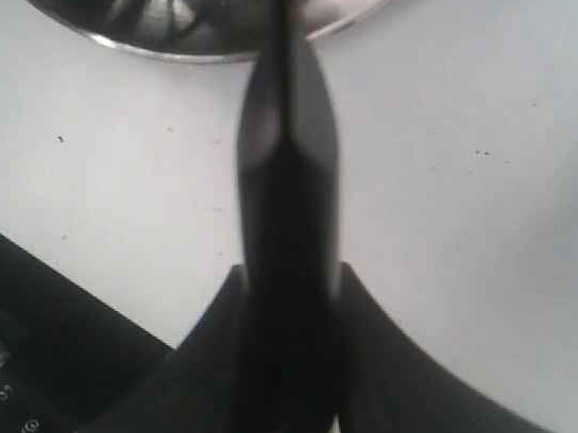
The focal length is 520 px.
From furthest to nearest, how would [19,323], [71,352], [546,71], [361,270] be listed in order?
[19,323] > [71,352] > [361,270] > [546,71]

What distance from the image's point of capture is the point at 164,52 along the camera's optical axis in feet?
0.742

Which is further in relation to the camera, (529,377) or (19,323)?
(19,323)

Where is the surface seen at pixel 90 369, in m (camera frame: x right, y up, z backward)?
(-0.115, -0.089, -0.309)

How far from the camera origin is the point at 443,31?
19.7 cm

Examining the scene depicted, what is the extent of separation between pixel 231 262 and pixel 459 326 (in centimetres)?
11.0

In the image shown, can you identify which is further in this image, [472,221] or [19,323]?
[19,323]

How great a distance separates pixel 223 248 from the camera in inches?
10.14

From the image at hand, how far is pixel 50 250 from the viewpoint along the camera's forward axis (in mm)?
286

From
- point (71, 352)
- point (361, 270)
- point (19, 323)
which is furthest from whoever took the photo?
point (19, 323)

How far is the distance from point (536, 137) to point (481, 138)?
1.9 centimetres

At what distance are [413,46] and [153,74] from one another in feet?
0.375

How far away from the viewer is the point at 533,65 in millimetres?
194

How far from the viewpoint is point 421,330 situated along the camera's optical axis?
0.809ft

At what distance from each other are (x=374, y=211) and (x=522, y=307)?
74mm

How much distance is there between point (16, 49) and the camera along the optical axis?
0.247 meters

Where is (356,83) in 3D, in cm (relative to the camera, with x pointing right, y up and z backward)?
(2.8, 5.5, -21.2)

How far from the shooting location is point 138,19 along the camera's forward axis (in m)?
0.224

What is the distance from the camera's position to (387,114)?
0.702 ft

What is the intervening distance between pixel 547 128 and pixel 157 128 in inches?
6.51

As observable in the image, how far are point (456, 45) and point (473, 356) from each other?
0.453 feet

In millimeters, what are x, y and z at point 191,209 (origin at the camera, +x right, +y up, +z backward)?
(-47, 3, -254)

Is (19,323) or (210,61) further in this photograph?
(19,323)
